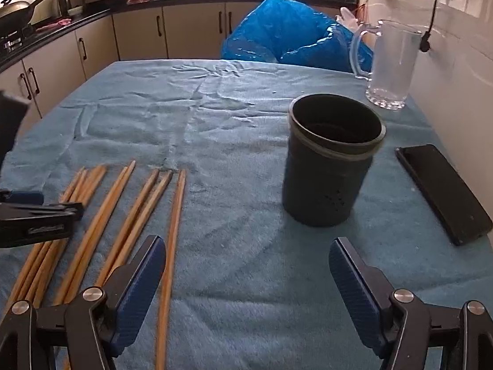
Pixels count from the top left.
the dark holder cup near (334, 183) major axis length:
121 mm.
camera range to the blue plastic bag near (285, 31):
746 mm.
farther from camera (the dark holder cup near (334, 183) vs the black phone near (454, 204)):
The black phone.
